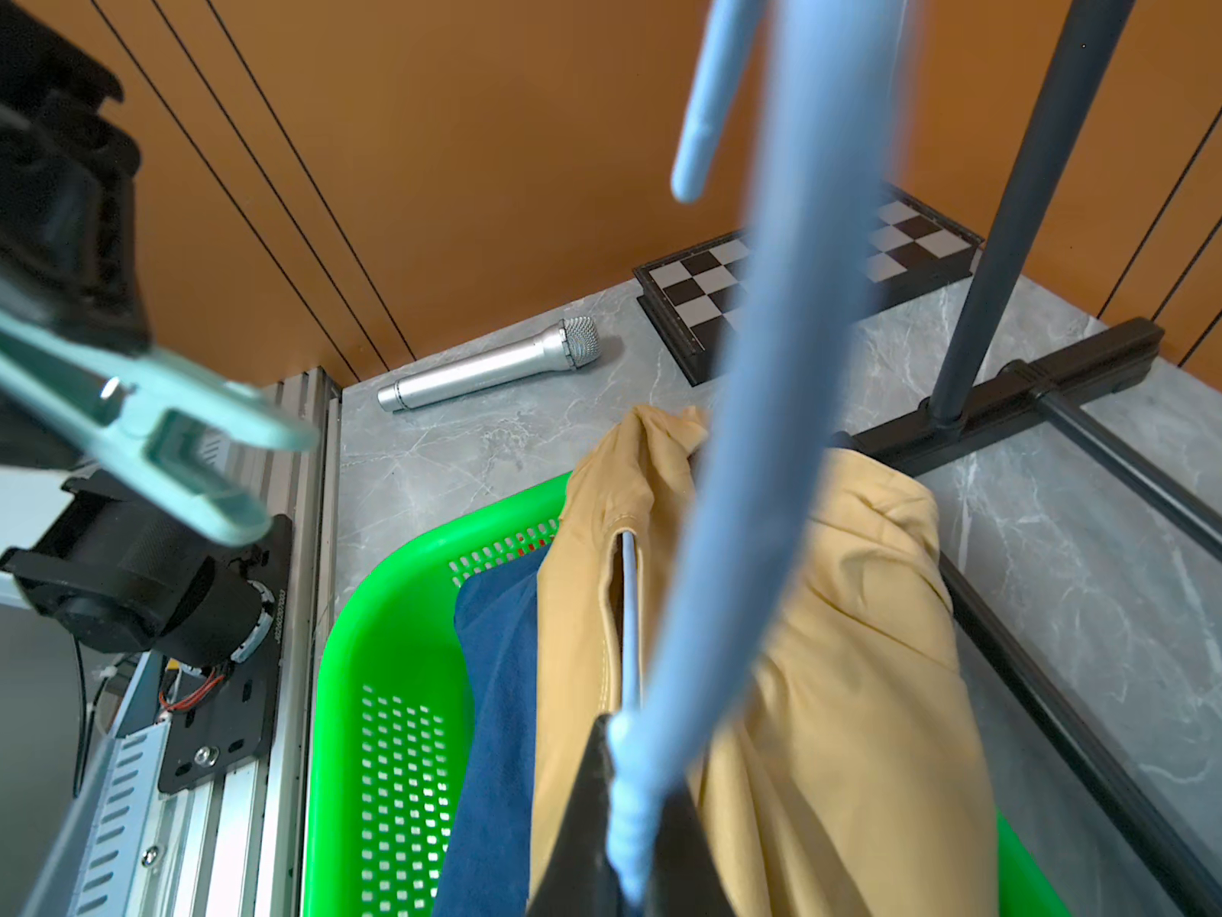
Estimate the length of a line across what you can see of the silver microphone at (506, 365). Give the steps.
Physical size ≈ 23.3 cm
Edges: (382, 407), (596, 335)
Size in pixels = √((596 − 382)² + (407 − 335)²) = 226 px
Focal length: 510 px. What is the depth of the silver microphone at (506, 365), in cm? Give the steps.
Distance = focal length × physical size ÷ size in pixels = 510 × 23.3 ÷ 226 = 52.6 cm
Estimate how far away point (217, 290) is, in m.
0.535
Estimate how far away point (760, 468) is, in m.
0.046
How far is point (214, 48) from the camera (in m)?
0.419
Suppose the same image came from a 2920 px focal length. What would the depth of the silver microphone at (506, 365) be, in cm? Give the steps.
Distance = focal length × physical size ÷ size in pixels = 2920 × 23.3 ÷ 226 = 301.0 cm
